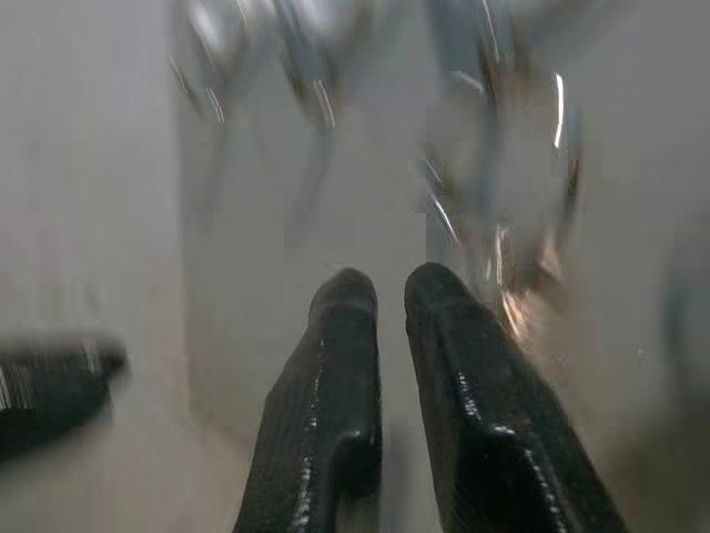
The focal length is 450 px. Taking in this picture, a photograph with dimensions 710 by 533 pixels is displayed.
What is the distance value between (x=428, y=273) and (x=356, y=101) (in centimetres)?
5.6

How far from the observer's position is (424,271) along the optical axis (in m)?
0.089

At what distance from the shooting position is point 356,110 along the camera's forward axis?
118 millimetres

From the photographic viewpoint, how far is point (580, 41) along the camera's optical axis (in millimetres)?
78

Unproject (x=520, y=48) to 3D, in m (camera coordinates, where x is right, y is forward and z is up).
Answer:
(0.032, 0.085, 0.041)

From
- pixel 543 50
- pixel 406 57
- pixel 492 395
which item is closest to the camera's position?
pixel 492 395

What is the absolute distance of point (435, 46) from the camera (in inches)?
3.97

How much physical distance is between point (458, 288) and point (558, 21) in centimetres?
5.2

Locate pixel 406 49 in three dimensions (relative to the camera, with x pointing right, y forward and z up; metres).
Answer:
(0.012, 0.106, 0.051)

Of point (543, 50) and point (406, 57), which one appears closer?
point (543, 50)

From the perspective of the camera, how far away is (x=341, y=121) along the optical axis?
0.122 m

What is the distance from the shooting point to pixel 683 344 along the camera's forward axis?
0.249ft

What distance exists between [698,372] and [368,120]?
0.088m

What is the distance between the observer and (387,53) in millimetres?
110

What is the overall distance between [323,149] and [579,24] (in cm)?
7.0

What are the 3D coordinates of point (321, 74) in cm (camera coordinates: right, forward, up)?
(-1.0, 12.5, 5.2)

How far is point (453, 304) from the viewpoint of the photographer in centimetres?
7.5

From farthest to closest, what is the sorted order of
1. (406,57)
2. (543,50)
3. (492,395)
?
1. (406,57)
2. (543,50)
3. (492,395)

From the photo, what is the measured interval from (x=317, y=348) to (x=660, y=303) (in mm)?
60

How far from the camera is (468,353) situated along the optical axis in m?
0.065

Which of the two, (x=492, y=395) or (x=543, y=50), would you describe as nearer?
(x=492, y=395)

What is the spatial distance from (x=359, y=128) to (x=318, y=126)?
0.016 metres

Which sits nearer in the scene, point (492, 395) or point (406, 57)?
point (492, 395)
